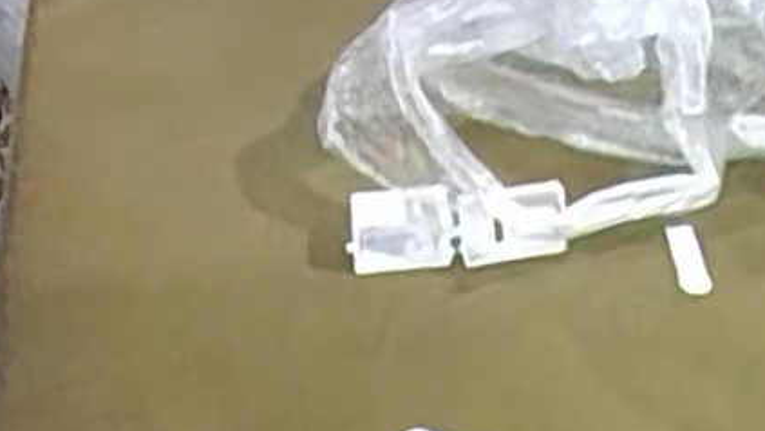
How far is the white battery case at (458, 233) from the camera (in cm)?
32.2
